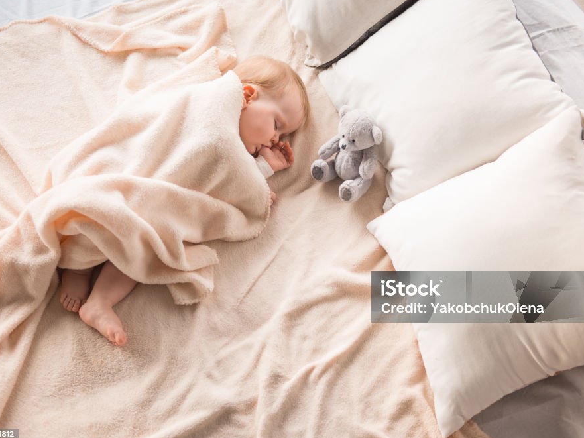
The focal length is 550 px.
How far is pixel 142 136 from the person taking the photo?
47.3 inches

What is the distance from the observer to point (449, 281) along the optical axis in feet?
3.31

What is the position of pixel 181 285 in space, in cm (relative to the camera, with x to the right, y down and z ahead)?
(-23, 14, 113)

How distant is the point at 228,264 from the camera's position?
1.22 m

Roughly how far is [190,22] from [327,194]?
0.67 meters

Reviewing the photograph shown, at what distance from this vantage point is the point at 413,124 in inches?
47.8

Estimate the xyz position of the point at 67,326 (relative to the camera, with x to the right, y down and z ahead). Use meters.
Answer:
(-0.43, 0.21, 1.07)

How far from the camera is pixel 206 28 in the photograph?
5.04ft

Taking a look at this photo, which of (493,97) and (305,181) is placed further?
(305,181)

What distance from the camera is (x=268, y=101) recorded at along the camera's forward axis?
1.38 m

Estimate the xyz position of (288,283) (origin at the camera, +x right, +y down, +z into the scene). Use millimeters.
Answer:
(-7, 140, 1188)

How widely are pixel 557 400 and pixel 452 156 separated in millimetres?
518

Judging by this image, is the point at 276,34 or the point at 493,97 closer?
the point at 493,97

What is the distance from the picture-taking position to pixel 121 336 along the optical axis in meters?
1.05

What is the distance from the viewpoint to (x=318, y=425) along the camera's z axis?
3.29ft

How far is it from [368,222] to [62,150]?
2.36 ft

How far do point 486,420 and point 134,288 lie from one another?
734 millimetres

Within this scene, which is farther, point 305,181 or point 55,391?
point 305,181

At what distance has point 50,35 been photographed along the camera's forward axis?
1.55m

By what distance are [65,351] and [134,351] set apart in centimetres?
12

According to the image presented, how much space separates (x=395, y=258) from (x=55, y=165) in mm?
758
